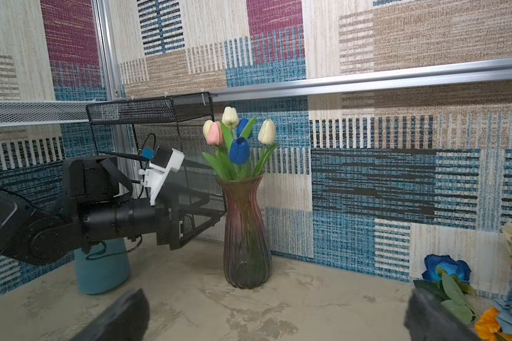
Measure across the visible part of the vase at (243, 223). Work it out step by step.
Real size ≈ 21.1 cm
Edge pixels: (240, 180), (249, 288)
Size in the image = sqrt((249 - 240)^2 + (288 - 180)^2) = 108 px
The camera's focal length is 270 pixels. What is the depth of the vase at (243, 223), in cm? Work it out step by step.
Depth = focal length * real size / size in the image = 270 * 21.1 / 108 = 52.8 cm
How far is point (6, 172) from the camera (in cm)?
64.5
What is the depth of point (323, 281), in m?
0.556
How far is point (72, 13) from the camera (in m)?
0.765
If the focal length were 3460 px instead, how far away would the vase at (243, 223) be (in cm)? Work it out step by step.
Depth = focal length * real size / size in the image = 3460 * 21.1 / 108 = 676.0 cm
